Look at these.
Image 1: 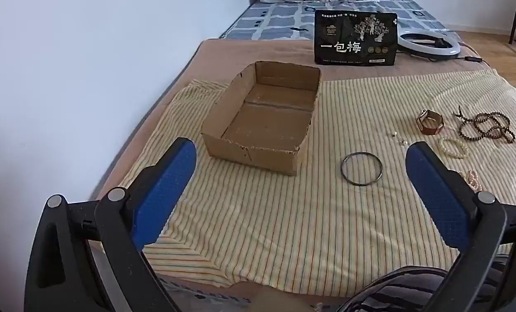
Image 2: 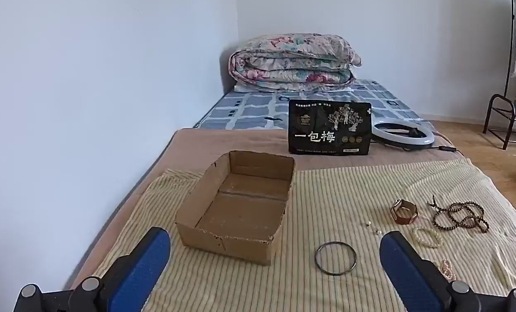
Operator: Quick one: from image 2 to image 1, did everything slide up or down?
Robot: up
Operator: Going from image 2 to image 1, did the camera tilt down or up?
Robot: down
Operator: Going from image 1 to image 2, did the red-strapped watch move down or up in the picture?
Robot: down
